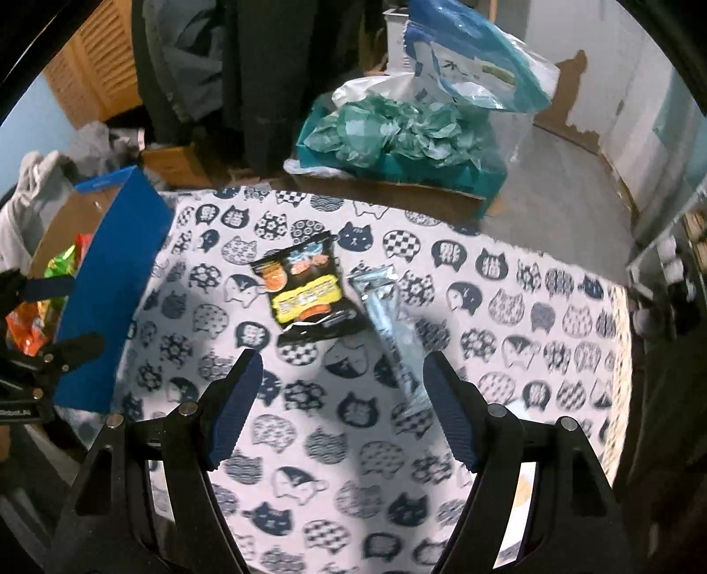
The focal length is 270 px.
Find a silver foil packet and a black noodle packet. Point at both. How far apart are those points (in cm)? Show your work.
Silver foil packet: pixel (376, 285), depth ≈ 26.3 cm
Black noodle packet: pixel (310, 307), depth ≈ 25.0 cm
Difference across the image ≈ 6.6 cm
Depth difference = 26.3 - 25.0 = 1.3 cm
Straight-line distance = sqrt(difference across the image^2 + depth difference^2) = sqrt(6.6^2 + 1.3^2) = 6.7 cm
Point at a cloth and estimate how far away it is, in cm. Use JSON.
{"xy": [330, 481], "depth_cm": 20.2}
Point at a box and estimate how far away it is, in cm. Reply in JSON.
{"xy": [128, 220], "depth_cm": 25.8}
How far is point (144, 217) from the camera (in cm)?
28.6
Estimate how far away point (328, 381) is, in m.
0.250
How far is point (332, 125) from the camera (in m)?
0.400
